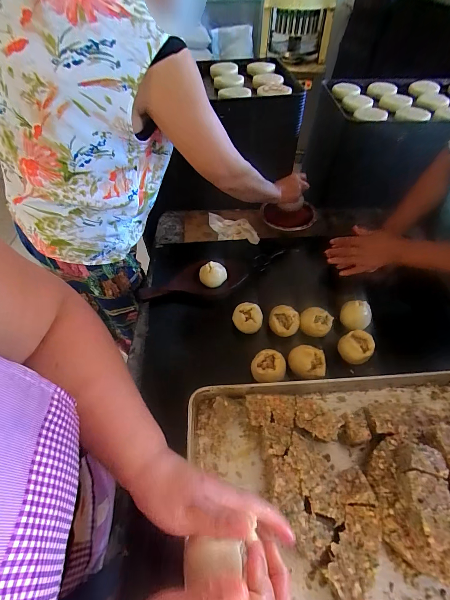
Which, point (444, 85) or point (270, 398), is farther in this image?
point (444, 85)

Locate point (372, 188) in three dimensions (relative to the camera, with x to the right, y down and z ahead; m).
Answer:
(0.567, -0.429, 1.111)

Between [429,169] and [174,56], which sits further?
[429,169]

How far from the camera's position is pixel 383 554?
0.468m

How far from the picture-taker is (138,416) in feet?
0.985

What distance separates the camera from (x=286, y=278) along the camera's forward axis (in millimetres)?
938

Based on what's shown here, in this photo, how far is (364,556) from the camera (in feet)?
1.408

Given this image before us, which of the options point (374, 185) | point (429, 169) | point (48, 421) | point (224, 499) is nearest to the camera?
point (48, 421)

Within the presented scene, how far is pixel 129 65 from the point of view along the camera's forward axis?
0.484m

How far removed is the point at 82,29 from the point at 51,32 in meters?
0.053

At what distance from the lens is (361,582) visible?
412 millimetres

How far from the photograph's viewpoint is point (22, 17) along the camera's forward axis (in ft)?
1.479

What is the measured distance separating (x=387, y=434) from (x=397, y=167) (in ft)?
3.052

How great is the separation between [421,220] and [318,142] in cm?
61.5

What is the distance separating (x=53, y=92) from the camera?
1.599ft

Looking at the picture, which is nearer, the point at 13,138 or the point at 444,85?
the point at 13,138

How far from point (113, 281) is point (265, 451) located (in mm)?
573

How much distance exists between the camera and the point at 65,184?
0.589 metres

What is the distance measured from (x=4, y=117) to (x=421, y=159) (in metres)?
1.165

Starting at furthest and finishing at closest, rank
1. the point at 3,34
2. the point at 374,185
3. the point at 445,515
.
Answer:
the point at 374,185
the point at 3,34
the point at 445,515

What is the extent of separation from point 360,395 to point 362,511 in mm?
226

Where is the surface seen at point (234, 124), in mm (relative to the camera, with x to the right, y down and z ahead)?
(31, -564, 930)

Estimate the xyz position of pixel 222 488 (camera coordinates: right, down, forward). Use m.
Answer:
(-0.002, 0.175, 0.268)
